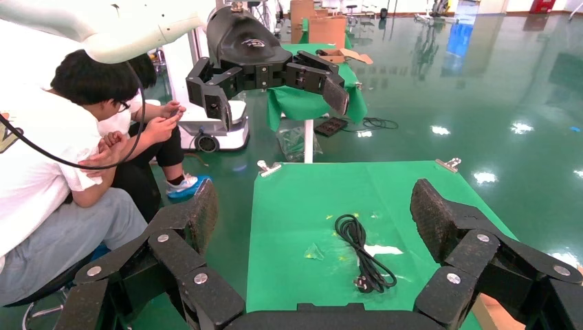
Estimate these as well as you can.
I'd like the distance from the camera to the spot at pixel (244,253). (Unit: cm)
162.2 cm
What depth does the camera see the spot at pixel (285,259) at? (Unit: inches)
24.7 in
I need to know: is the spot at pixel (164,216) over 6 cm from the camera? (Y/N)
Y
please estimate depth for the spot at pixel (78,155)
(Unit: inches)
29.1 in
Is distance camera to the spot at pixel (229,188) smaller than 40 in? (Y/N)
N
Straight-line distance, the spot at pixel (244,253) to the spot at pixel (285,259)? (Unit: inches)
41.8 in
